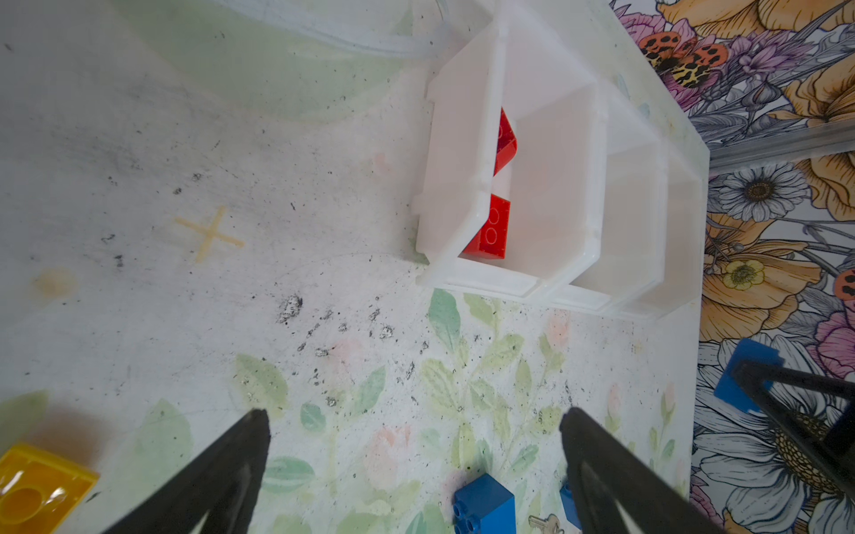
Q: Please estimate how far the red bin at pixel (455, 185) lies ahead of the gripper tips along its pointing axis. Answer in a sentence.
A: Projected onto the approach axis, the distance from the fingertips to the red bin at pixel (455, 185) comes to 0.127 m.
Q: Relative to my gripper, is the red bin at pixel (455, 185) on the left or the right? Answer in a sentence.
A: The red bin at pixel (455, 185) lies to the gripper's right.
